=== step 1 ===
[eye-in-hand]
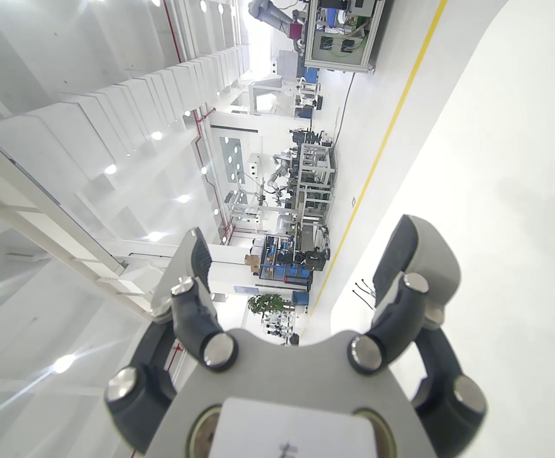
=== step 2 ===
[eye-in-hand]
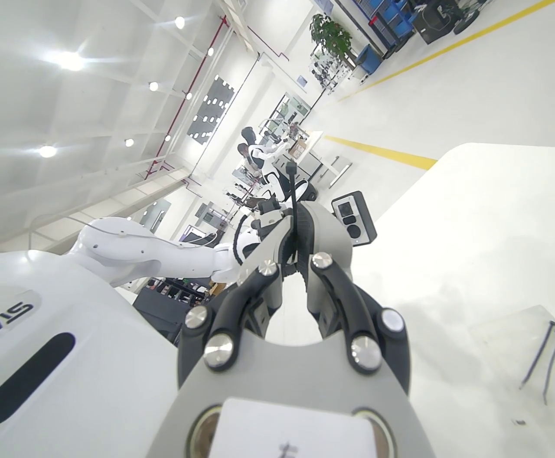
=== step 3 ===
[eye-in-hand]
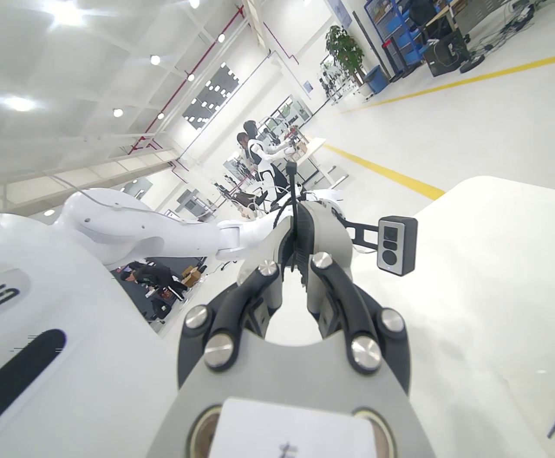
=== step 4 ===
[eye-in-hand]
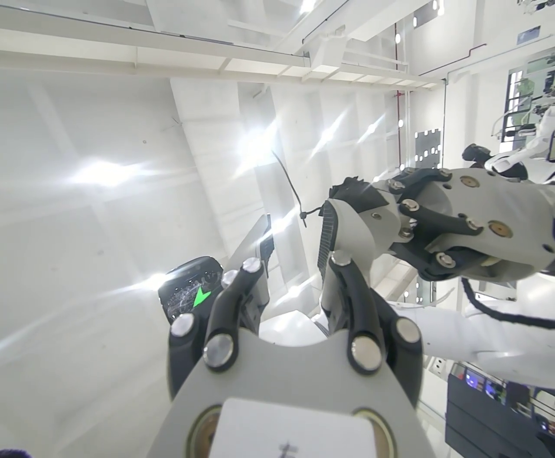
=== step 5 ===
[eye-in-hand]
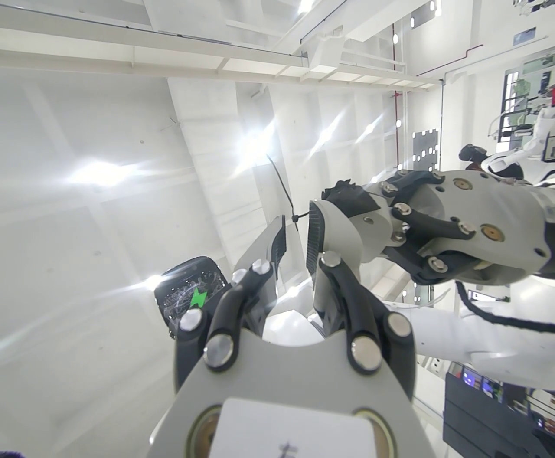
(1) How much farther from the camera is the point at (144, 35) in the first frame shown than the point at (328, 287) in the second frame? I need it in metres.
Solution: 3.49
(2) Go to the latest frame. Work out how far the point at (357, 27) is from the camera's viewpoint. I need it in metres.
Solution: 4.26
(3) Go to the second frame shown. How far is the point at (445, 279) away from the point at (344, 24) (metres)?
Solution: 5.68
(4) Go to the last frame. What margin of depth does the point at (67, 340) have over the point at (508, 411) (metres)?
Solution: 0.87
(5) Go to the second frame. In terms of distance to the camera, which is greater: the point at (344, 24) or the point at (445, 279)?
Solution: point at (344, 24)
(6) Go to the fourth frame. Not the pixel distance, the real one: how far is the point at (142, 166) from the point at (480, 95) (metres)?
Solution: 9.41
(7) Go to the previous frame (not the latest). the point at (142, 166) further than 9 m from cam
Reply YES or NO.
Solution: NO
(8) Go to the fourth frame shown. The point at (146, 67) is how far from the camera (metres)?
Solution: 4.05
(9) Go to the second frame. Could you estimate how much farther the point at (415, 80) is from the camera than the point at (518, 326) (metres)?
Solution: 2.36
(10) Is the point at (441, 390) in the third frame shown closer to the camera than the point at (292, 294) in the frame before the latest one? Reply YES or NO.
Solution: YES
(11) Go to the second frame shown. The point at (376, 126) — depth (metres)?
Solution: 2.82
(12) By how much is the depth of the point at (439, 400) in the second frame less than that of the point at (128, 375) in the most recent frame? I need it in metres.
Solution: 3.93
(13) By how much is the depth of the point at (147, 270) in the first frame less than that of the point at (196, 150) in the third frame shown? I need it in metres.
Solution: 2.19
